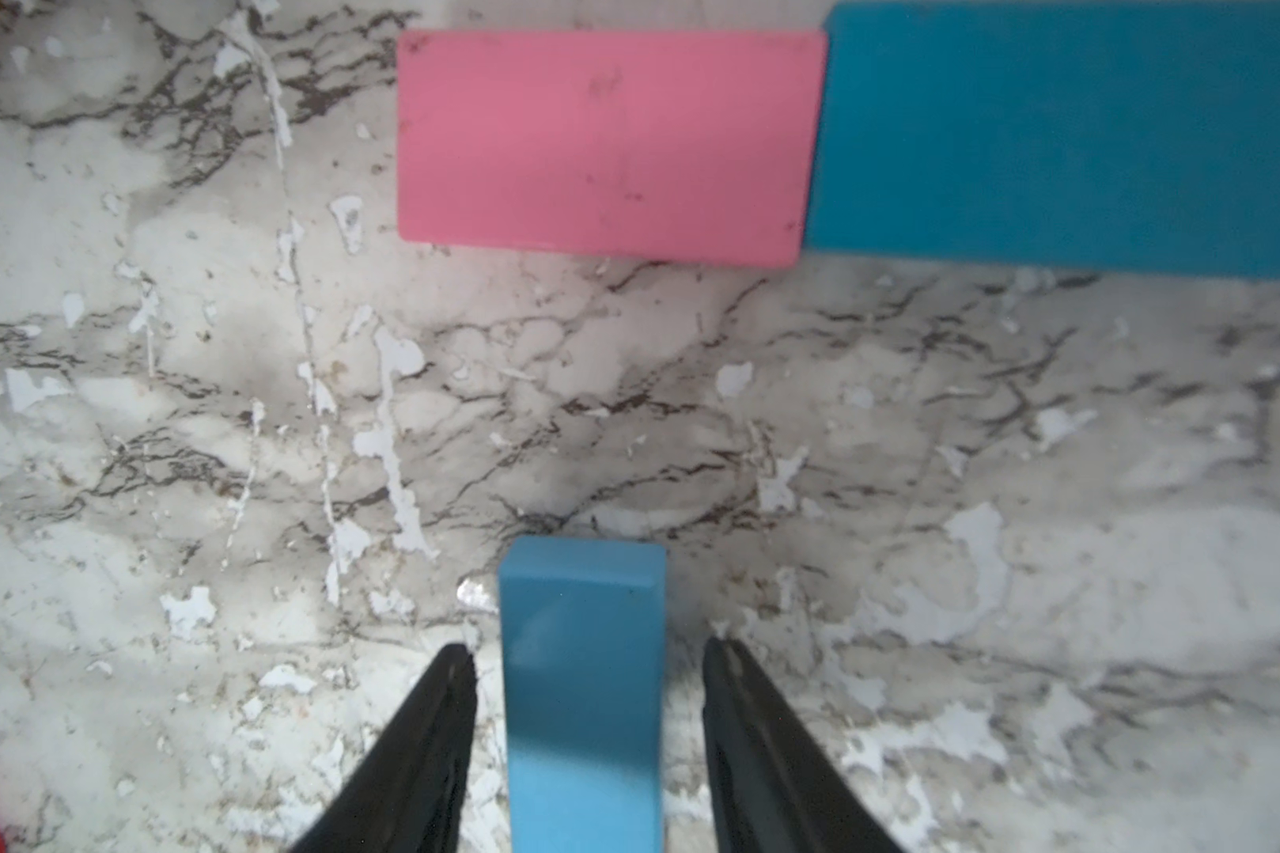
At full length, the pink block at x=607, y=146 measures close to 2.4 in.
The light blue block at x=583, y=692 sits 3.6 in from the camera.
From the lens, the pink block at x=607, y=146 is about 3.0 in away.
